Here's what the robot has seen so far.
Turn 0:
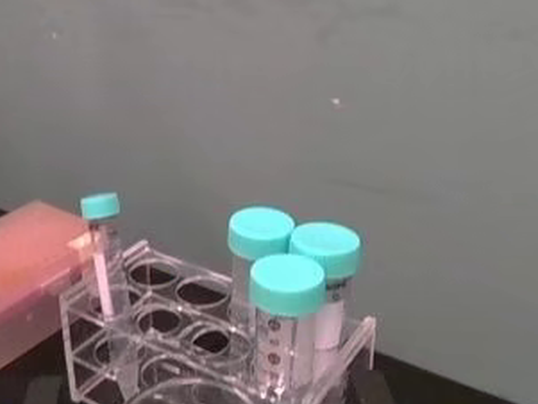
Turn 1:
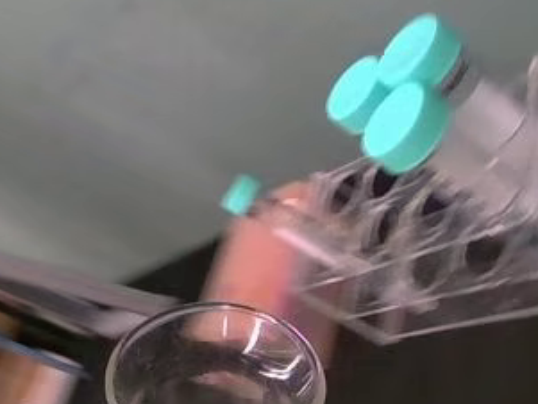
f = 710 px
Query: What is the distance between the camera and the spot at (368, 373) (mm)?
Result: Roughly 463 mm
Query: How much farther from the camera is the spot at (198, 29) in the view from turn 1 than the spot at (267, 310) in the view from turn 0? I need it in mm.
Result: 349 mm
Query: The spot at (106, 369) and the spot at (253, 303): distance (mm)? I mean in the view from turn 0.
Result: Roughly 149 mm
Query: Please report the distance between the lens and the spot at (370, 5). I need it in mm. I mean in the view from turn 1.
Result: Roughly 620 mm
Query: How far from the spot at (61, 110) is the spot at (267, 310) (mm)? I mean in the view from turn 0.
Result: Roughly 712 mm
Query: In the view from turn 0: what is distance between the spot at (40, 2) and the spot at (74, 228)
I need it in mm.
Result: Roughly 503 mm
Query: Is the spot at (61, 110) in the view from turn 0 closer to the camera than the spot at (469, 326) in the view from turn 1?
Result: No
